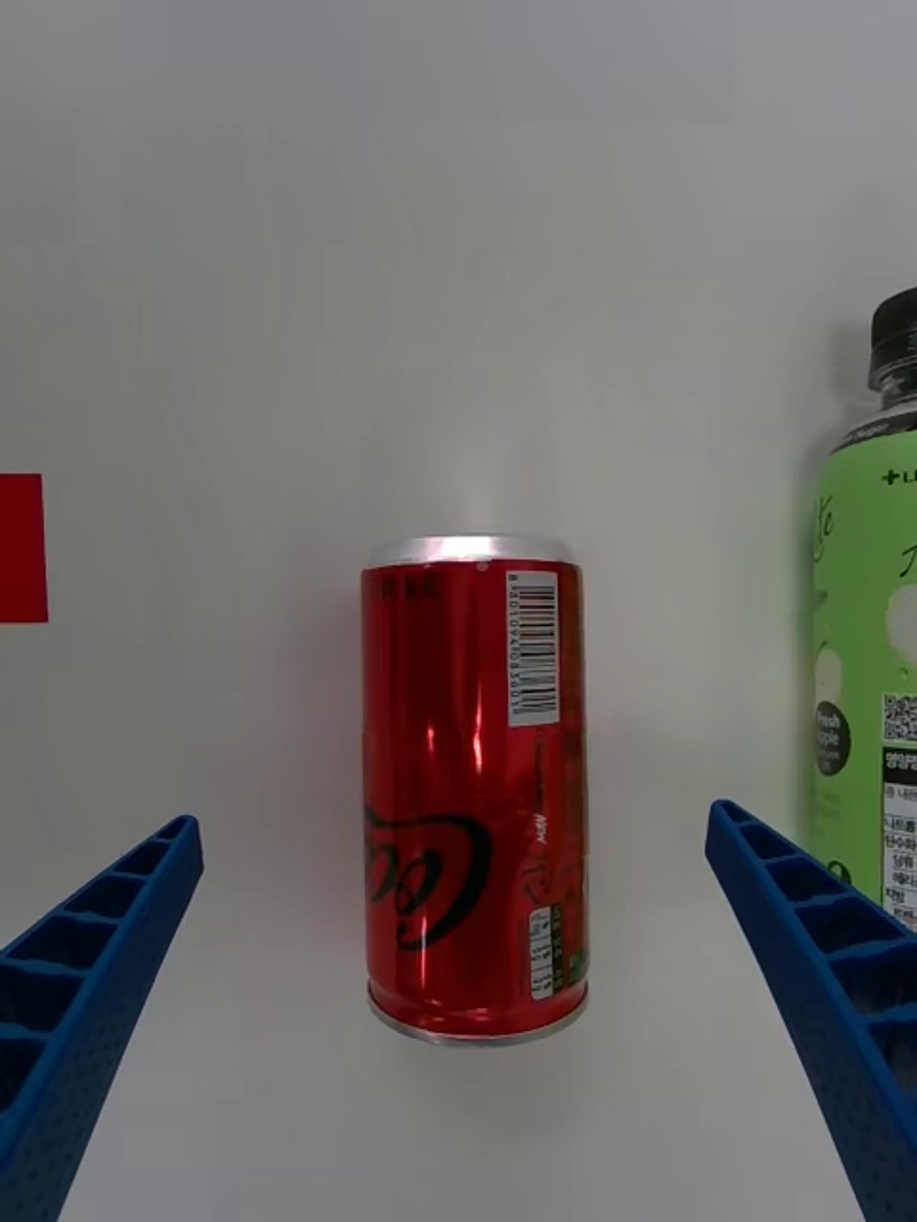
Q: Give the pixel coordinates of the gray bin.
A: I can't tell, because I don't see any gray bin.
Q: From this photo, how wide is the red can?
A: around 50 millimetres
